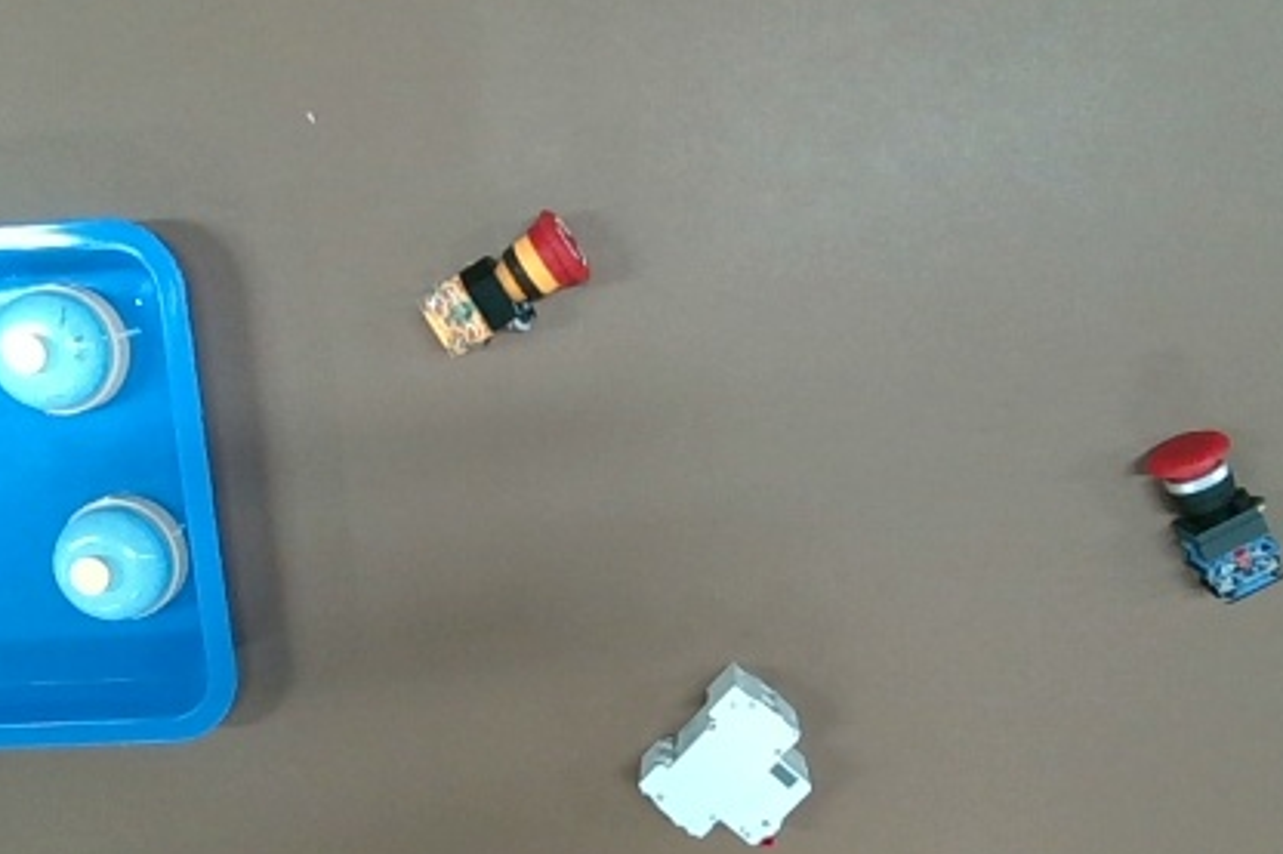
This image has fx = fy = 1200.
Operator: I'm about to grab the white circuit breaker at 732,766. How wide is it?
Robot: Around 81 mm
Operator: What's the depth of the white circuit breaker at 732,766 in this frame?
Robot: Around 590 mm
